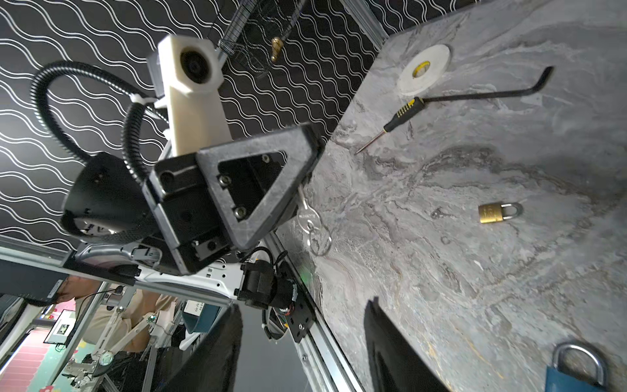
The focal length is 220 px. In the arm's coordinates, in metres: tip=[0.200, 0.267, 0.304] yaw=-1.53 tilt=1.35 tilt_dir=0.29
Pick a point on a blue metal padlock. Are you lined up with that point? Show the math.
Blue metal padlock: at (560, 379)
Where the gripper would land if lowered straight down: (503, 375)
Offset right in the picture: about 0.046 m
Offset up in the picture: about -0.006 m
Picture right, in the arm's axes = (cos(yaw), sin(yaw)) = (cos(-1.53), sin(-1.53)) = (0.041, -0.999)
Picture up, in the arm's axes = (-sin(yaw), cos(yaw)) = (0.999, 0.041)
Move = offset right * picture right + offset up * picture up = 0.046 * (0.041, -0.999) + (-0.006) * (0.999, 0.041) = (-0.004, -0.046) m
Goal = tip + move = (0.200, 0.267) + (-0.004, -0.046) = (0.196, 0.221) m
Length of the move = sqrt((-0.004)^2 + (-0.046)^2) = 0.046 m
Lined up (within 0.02 m)? 0.046 >= 0.02, so no
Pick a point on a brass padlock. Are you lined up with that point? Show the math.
Brass padlock: at (490, 211)
Where the gripper would land if lowered straight down: (503, 375)
Offset right in the picture: about 0.078 m, ignoring height (the point only appears left of the landing spot because of the viewpoint)
Offset up in the picture: about 0.157 m
Picture right, in the arm's axes = (cos(yaw), sin(yaw)) = (cos(-1.53), sin(-1.53)) = (0.041, -0.999)
Picture up, in the arm's axes = (-sin(yaw), cos(yaw)) = (0.999, 0.041)
Move = offset right * picture right + offset up * picture up = 0.078 * (0.041, -0.999) + 0.157 * (0.999, 0.041) = (0.160, -0.071) m
Goal = tip + move = (0.200, 0.267) + (0.160, -0.071) = (0.360, 0.196) m
Length of the move = sqrt(0.160^2 + (-0.071)^2) = 0.175 m
Lined up (within 0.02 m)? 0.175 >= 0.02, so no
